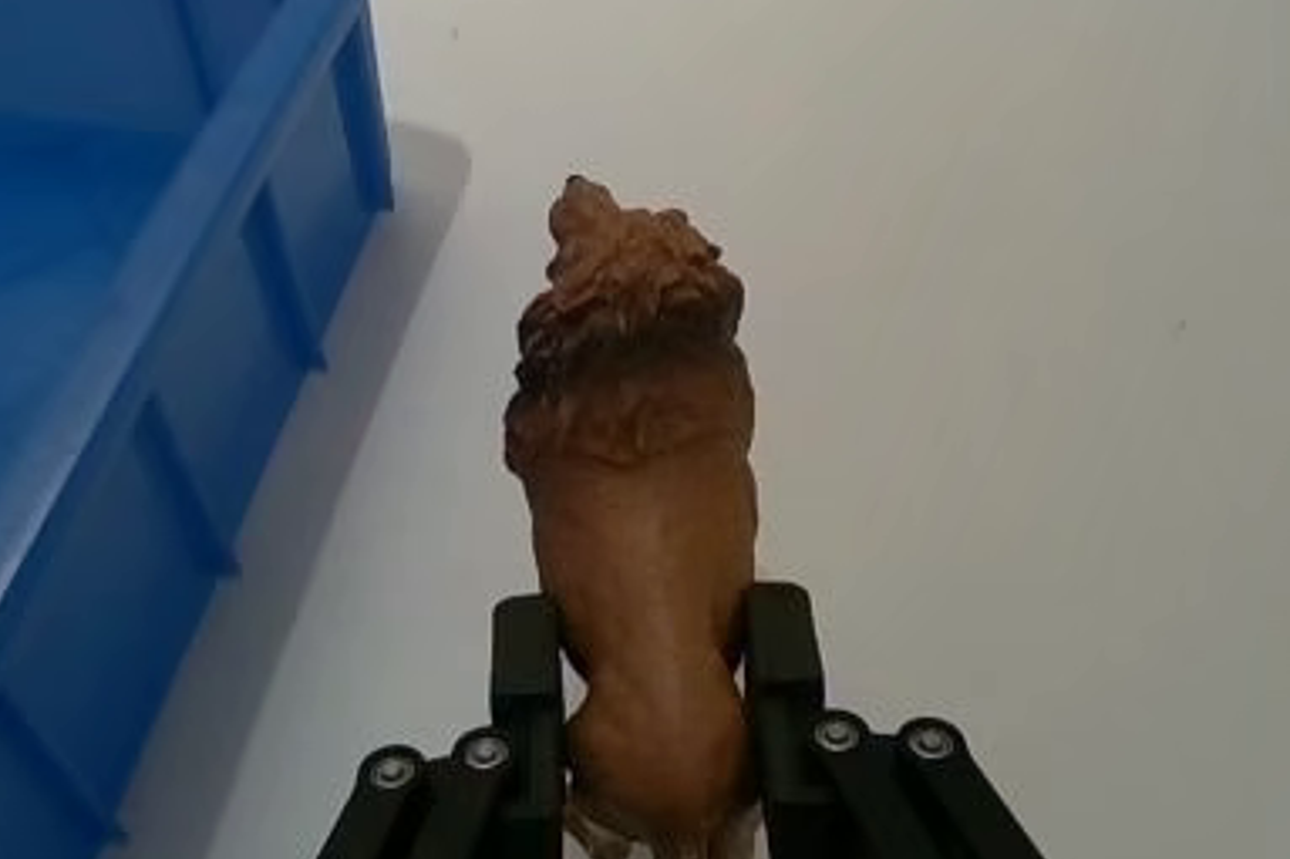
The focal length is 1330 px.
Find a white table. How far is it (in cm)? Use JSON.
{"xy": [1227, 160], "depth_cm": 30.9}
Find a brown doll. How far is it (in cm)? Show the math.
Location: (641, 459)
Edge pixels: (631, 207), (631, 850)
Size in the image = 850 - 207 = 643 px
Real size ≈ 7.8 cm
Depth = focal length × real size / size in the image = 1330 × 7.8 / 643 = 16.1 cm
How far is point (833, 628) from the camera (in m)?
0.228
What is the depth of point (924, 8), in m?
0.348
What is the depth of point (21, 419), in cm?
25.3
